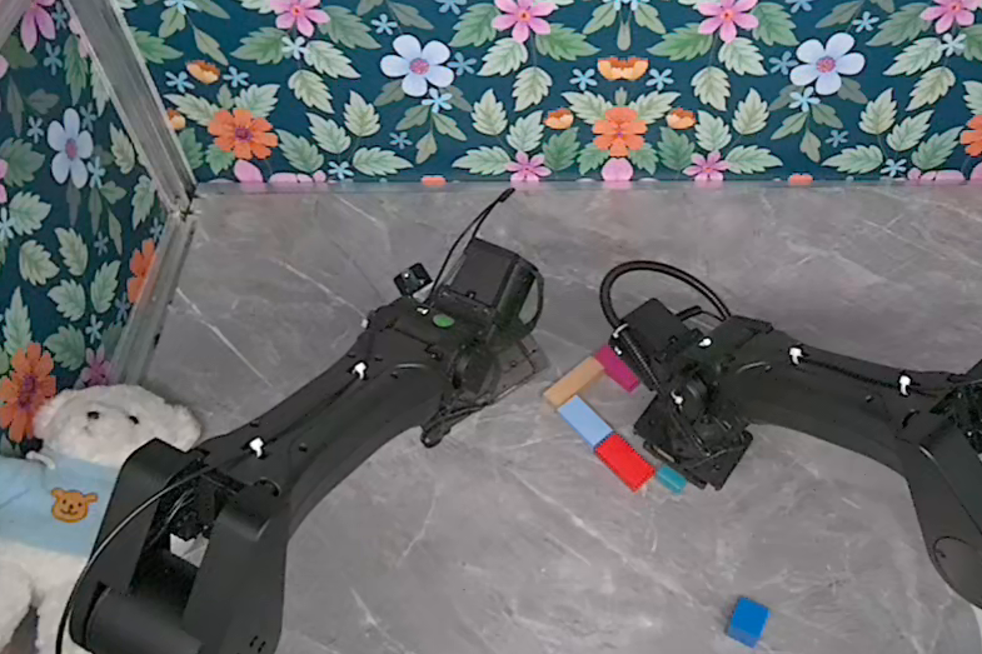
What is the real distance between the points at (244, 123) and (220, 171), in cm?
10.2
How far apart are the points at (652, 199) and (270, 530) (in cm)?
83.4
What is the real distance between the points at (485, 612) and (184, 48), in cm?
73.8
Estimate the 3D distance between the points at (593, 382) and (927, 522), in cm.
51.7
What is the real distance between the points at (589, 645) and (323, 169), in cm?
71.9
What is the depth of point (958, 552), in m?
0.535
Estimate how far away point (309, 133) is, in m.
1.192
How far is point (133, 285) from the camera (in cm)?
117.4
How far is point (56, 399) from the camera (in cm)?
95.9
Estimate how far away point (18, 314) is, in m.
0.945
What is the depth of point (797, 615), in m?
0.875
